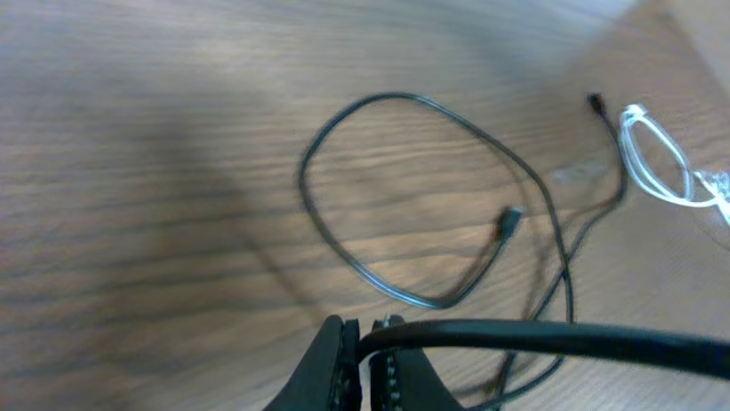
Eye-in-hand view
pixel (75, 133) depth (from camera) (mm) ... 166
depth margin pixel (538, 172) over pixel (76, 184) (mm) ... 150
nearest pick (pixel (253, 70), pixel (71, 83)) ... pixel (71, 83)
